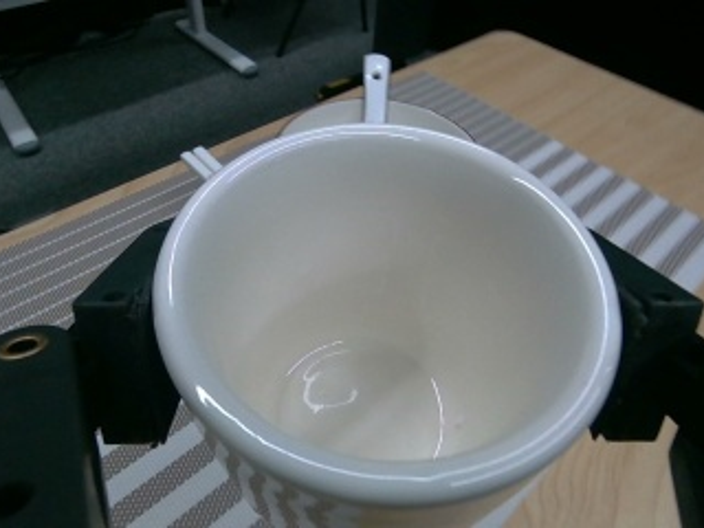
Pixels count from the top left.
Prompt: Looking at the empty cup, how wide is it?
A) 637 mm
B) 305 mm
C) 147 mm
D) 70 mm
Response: D

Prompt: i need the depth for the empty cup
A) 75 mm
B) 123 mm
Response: B

